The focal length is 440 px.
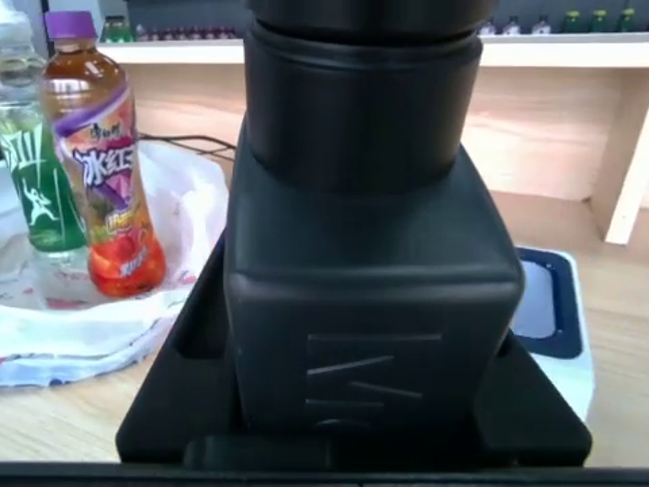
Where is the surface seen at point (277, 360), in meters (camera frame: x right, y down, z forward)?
(-0.006, 0.016, 0.060)

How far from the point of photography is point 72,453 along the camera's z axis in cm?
24.5

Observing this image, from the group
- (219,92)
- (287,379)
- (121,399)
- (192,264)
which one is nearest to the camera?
(287,379)

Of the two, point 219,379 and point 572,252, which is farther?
point 572,252

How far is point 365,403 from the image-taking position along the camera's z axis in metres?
0.067

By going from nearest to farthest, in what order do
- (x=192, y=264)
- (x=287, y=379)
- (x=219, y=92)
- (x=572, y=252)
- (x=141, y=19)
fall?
(x=287, y=379), (x=192, y=264), (x=572, y=252), (x=219, y=92), (x=141, y=19)

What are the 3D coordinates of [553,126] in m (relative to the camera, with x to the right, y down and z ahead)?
(0.247, -0.126, 0.500)

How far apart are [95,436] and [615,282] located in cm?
40.8

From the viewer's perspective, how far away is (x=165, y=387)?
2.91 inches

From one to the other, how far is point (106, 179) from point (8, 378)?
0.148 metres

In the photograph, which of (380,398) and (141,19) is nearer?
(380,398)

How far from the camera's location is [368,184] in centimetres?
6.2

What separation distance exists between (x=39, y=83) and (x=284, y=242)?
13.05 inches

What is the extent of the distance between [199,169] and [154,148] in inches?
3.58

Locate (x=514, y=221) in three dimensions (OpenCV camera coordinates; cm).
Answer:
(20.2, -2.3, 49.3)

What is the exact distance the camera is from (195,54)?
0.515m

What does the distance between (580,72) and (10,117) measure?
0.528 m

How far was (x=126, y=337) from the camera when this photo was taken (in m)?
0.289

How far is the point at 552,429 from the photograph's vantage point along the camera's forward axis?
71 millimetres

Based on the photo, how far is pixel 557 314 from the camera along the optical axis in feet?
0.825

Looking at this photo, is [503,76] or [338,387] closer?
[338,387]

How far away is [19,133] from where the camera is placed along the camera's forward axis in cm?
35.9
